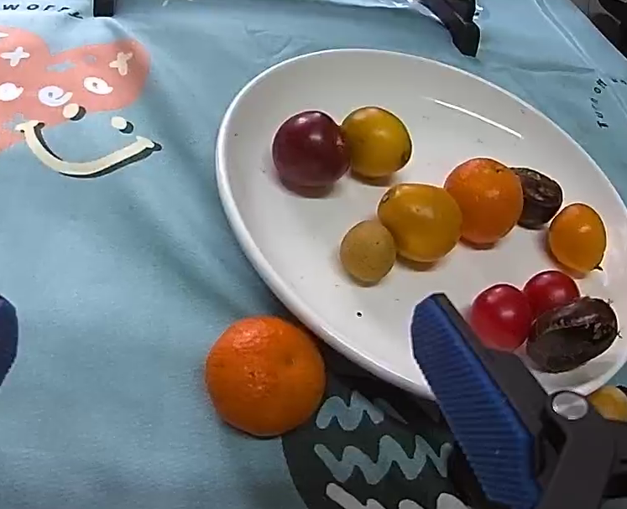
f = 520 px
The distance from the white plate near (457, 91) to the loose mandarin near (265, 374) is 260 mm.
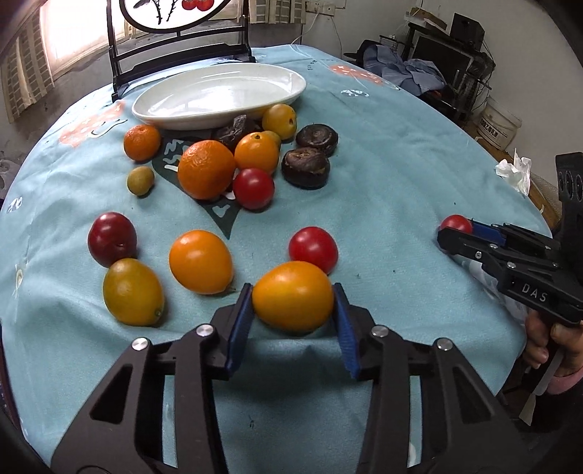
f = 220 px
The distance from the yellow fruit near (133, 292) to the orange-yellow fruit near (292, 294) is 83 mm.
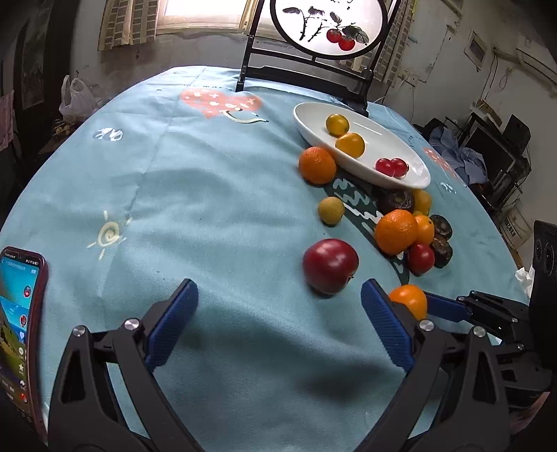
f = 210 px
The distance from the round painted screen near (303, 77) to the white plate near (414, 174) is 384 mm.
